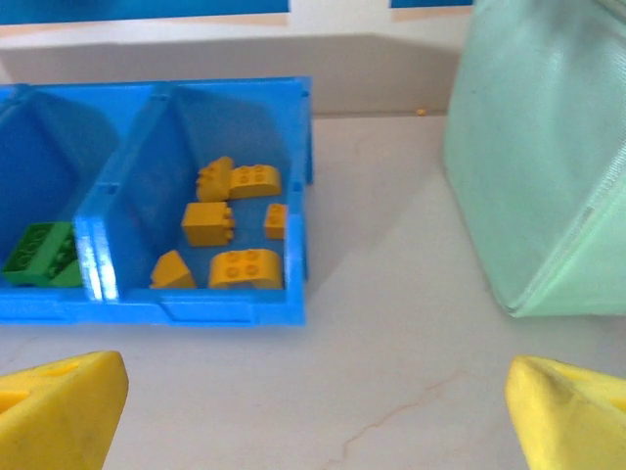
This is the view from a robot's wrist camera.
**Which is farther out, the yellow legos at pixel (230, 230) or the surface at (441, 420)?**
The more distant is the yellow legos at pixel (230, 230).

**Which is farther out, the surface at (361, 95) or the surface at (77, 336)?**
The more distant is the surface at (361, 95).

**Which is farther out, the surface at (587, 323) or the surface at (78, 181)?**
The more distant is the surface at (78, 181).

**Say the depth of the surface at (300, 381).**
Around 0.299 m.

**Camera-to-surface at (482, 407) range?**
The camera is 0.280 m from the surface at (482, 407).

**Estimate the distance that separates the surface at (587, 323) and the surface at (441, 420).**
That's roughly 0.157 m.

